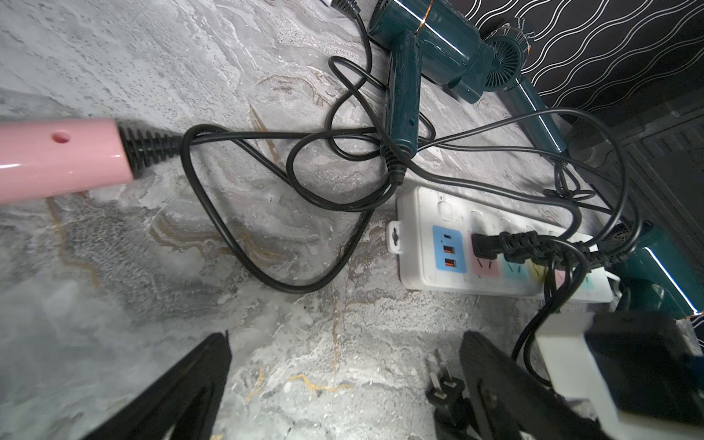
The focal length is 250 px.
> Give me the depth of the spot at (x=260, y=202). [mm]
~176 millimeters
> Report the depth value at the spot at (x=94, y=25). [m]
~0.163 meters
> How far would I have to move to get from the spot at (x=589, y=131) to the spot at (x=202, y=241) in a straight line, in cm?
~56.9 centimeters
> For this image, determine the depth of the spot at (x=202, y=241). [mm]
~153 millimeters
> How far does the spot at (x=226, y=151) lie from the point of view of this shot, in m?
~0.176 meters
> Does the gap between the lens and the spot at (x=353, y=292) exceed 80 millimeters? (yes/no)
yes
